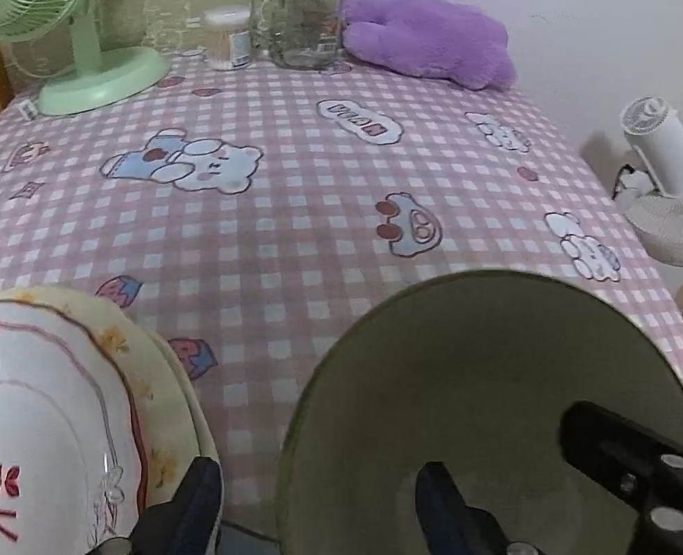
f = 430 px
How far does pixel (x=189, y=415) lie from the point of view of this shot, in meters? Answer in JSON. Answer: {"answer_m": 0.145}
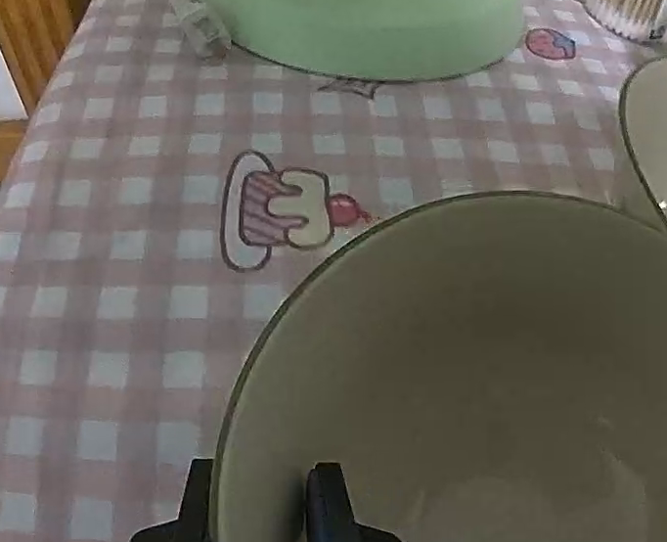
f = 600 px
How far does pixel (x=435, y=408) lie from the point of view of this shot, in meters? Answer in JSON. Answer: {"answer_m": 0.133}
